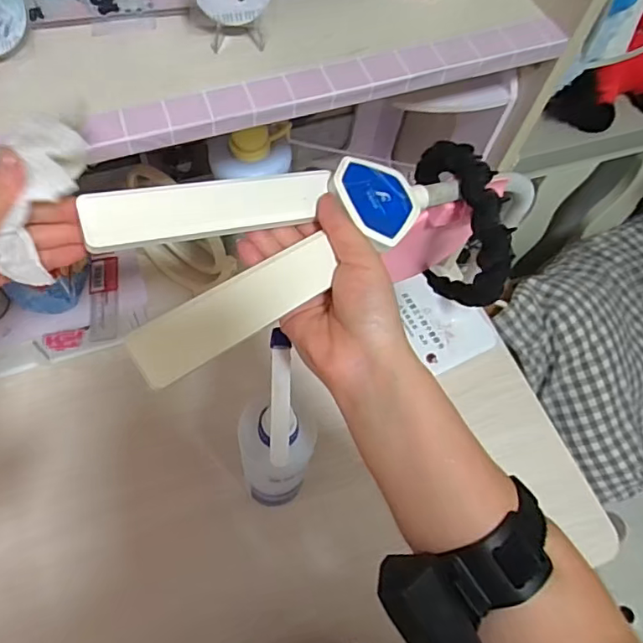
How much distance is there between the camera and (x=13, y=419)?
59.0 cm

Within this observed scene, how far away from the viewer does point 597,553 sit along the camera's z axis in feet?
2.030

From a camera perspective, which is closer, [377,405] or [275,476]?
[377,405]

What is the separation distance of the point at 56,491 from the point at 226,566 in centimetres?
19.5

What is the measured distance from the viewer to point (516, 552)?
304 mm

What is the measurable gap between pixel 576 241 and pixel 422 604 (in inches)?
37.26

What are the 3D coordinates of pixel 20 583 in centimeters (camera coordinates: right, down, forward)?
(-29.3, 25.4, 51.4)

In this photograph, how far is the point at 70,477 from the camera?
22.31 inches

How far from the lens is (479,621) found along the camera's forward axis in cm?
30.4

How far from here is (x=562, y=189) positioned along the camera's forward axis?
0.903 m

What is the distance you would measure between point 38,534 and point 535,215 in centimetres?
85.8

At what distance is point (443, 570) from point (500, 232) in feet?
0.766

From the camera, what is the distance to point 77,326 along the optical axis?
1.872 ft

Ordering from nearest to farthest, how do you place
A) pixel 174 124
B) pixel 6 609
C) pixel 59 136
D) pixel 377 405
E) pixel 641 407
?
pixel 59 136, pixel 377 405, pixel 174 124, pixel 6 609, pixel 641 407

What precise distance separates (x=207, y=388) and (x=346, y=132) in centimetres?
39.4

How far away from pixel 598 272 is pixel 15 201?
0.929m

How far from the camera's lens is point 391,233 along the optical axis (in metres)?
0.354

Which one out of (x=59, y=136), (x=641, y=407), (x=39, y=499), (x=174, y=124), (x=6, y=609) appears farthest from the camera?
(x=641, y=407)

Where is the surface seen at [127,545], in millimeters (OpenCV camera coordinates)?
(-202, 230, 557)

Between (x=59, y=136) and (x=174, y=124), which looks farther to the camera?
(x=174, y=124)

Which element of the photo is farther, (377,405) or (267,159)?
(267,159)

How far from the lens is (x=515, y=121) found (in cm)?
52.0

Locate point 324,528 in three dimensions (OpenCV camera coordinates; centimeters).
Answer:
(0.0, 21.1, 57.3)
